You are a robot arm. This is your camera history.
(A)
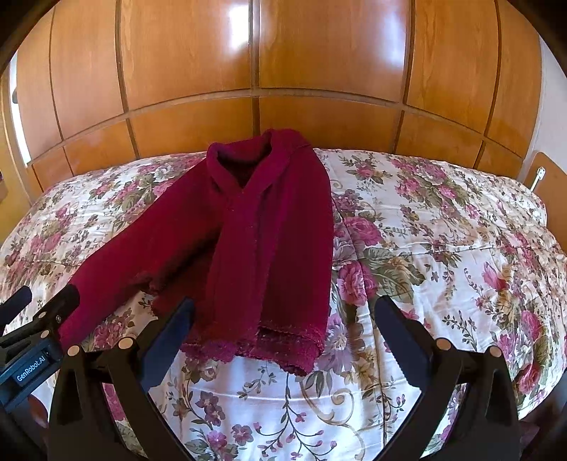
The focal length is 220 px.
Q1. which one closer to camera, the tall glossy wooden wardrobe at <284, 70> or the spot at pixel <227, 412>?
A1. The spot at pixel <227, 412>

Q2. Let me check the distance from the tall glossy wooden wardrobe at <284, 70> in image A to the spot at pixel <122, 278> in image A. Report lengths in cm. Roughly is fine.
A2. 53 centimeters

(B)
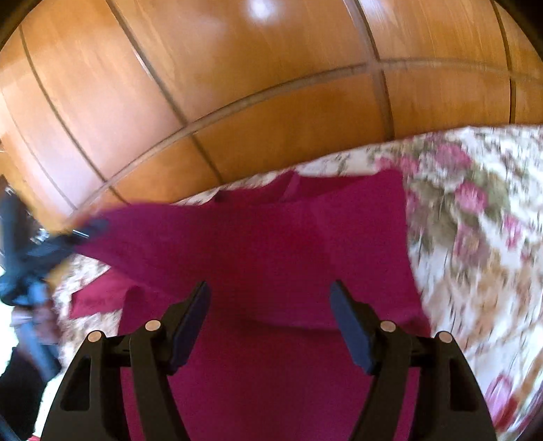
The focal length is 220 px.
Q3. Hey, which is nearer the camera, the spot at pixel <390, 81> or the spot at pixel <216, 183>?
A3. The spot at pixel <390, 81>

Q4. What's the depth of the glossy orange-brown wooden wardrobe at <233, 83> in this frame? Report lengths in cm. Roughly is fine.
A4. 33 centimeters

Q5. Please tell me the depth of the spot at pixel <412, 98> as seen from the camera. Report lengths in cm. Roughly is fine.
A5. 29 centimeters

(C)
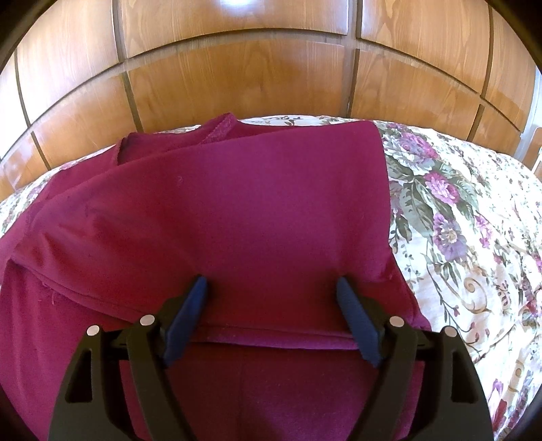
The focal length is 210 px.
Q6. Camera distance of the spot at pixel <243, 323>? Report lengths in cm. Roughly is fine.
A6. 10 centimeters

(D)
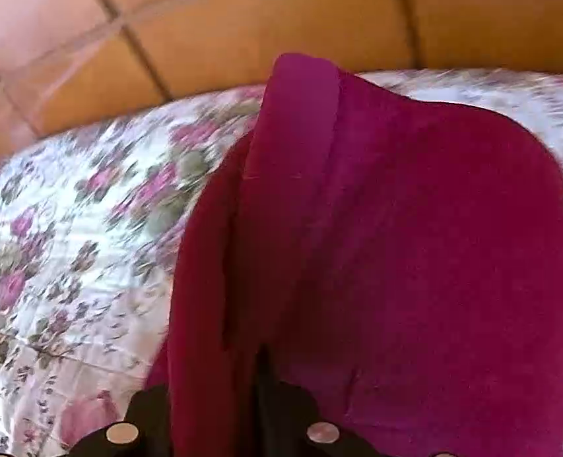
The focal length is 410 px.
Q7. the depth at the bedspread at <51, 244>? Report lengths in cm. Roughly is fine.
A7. 43 centimeters

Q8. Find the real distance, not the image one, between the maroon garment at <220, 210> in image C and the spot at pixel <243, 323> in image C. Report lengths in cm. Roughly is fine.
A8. 7 centimeters

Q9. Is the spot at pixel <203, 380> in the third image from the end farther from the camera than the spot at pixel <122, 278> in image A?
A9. No

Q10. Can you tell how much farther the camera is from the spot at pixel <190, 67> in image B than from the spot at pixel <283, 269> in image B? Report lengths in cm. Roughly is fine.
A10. 10 centimeters

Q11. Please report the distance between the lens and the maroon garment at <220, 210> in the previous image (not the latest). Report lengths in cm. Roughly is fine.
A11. 13 centimeters

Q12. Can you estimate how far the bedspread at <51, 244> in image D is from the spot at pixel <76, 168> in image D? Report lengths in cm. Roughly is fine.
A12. 14 centimeters

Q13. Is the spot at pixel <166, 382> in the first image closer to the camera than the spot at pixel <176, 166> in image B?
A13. Yes

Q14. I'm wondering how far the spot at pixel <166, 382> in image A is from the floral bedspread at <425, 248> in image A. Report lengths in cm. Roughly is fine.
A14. 35 centimeters

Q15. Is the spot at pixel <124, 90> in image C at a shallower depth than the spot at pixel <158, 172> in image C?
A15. No

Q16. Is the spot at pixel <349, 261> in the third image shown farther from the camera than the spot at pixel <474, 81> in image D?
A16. No

